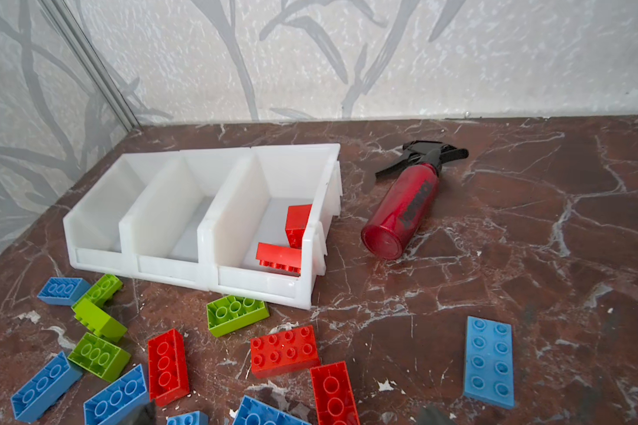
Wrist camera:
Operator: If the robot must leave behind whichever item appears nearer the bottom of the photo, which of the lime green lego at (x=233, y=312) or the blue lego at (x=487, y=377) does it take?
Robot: the lime green lego
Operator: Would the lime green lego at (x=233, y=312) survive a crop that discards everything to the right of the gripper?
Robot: yes
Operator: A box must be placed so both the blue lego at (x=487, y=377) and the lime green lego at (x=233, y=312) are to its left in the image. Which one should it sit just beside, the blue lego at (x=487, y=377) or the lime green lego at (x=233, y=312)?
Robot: the blue lego
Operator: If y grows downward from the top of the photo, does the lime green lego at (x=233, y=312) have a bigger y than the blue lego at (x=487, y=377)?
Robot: no
